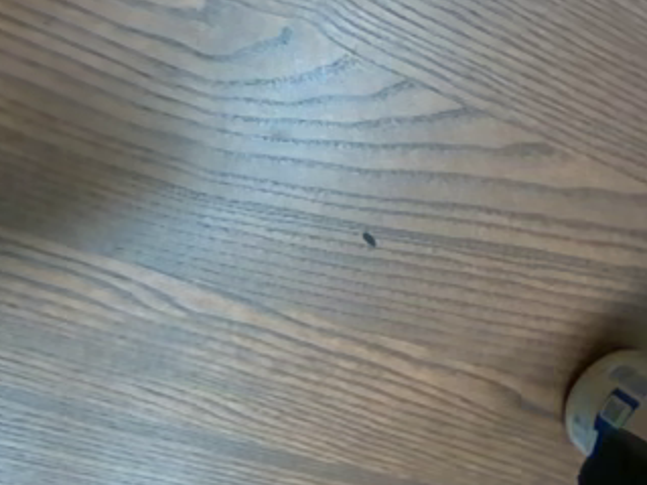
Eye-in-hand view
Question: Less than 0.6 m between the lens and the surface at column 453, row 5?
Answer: Yes

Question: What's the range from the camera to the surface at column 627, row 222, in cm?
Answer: From the viewpoint of this photo, the surface at column 627, row 222 is 36.6 cm away.

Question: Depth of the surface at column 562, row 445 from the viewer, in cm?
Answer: From the viewpoint of this photo, the surface at column 562, row 445 is 39.3 cm away.

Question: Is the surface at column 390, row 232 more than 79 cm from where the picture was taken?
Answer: No

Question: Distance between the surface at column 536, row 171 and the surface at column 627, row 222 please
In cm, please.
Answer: As the crow flies, the surface at column 536, row 171 to the surface at column 627, row 222 is 6.6 cm.

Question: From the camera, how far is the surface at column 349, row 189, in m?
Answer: The range from the camera to the surface at column 349, row 189 is 0.312 m.

